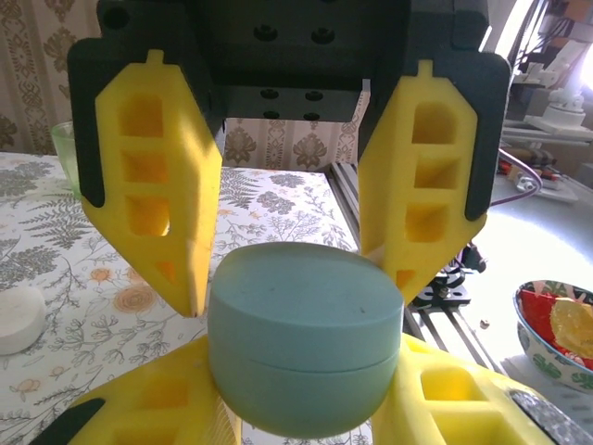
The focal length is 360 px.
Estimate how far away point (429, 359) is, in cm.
7.3
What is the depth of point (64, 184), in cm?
52.6
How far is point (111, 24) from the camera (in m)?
0.09
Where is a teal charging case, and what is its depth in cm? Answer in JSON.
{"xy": [306, 352], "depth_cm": 5.8}
